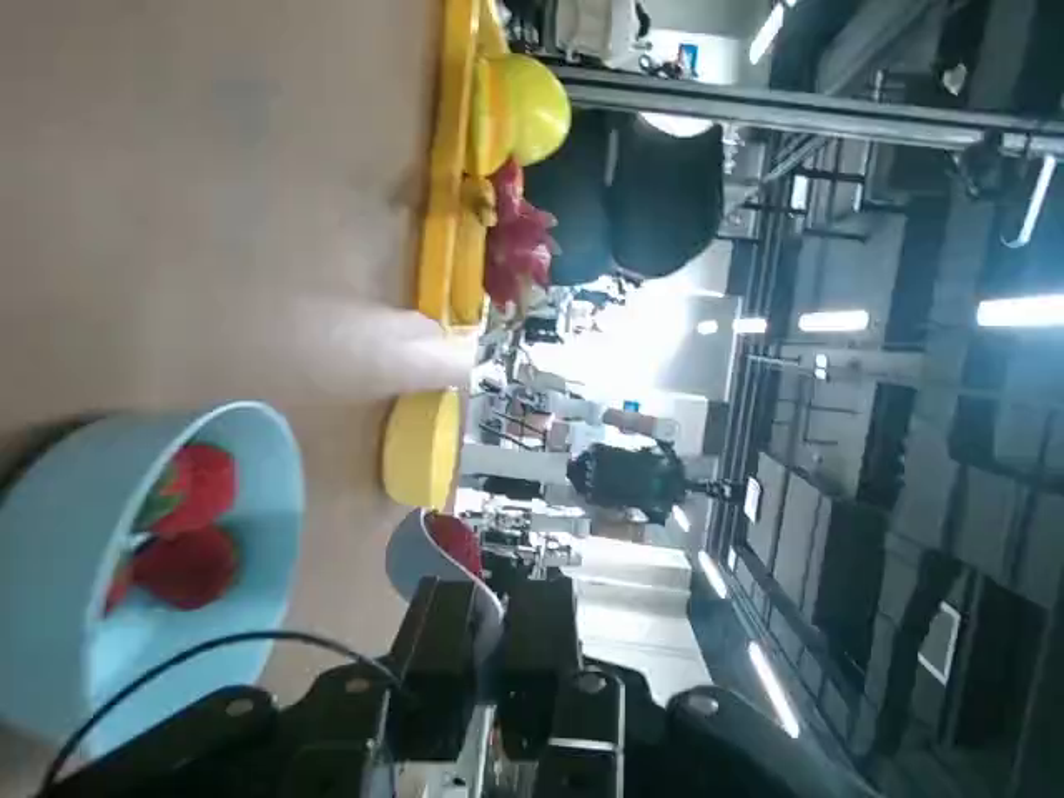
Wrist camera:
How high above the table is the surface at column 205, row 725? 10.8 centimeters
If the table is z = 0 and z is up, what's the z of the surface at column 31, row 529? 2.1 centimeters
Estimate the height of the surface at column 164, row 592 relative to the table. 2.1 centimeters
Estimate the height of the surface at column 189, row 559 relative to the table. 2.7 centimeters
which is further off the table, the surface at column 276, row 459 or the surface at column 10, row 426 The surface at column 276, row 459
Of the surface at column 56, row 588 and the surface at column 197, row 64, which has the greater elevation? The surface at column 56, row 588
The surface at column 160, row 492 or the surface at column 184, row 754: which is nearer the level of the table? The surface at column 160, row 492
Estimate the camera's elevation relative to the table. 15.4 centimeters
